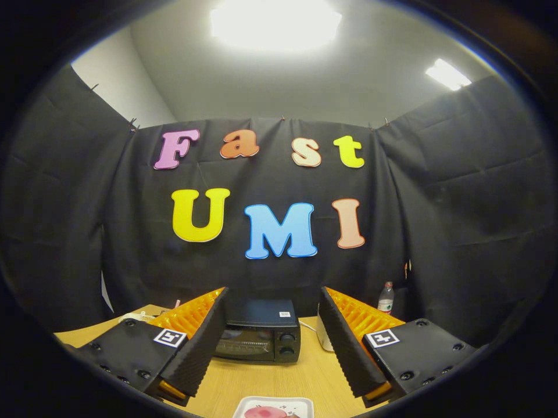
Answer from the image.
If you stretched a string from pixel (295, 342) straight to pixel (219, 106), how long would it be?
297.1 cm.
Is it the case that pixel (295, 342) lies farther from the camera than pixel (157, 268)?
Nope.
Checking: how far is pixel (219, 106) from my camera right now?
228.0 cm.
the depth at pixel (251, 357)?
36.4 cm.
Would you say pixel (301, 114) is behind pixel (243, 245), depth-wise, from the camera's view?
Yep.
Compute the depth of pixel (382, 215) in camera coordinates.
96.6 cm.
Estimate how far pixel (157, 268) lies from pixel (251, 357) in the physical scene.
71.6 cm.
